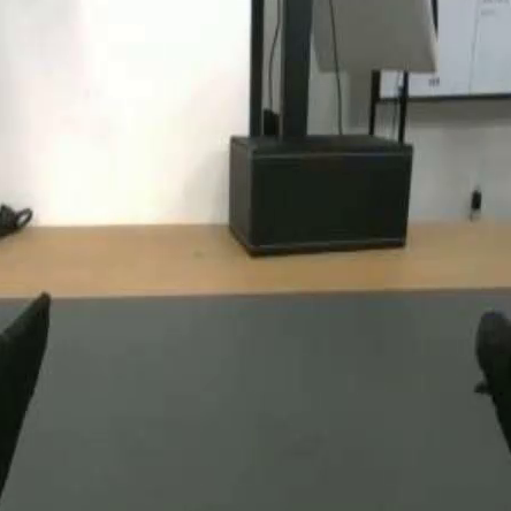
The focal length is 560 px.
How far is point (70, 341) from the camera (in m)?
0.456
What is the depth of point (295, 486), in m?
0.303
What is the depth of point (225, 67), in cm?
75.0
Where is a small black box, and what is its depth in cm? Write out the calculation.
Pixel: (323, 191)
Opposite edges: (229, 196), (408, 194)
Span in pixels = √((408 - 229)² + (196 - 194)²) = 179 px
Physical span ≈ 21.7 cm
Depth = focal length × physical span / span in pixels = 560 × 21.7 / 179 = 67.9 cm
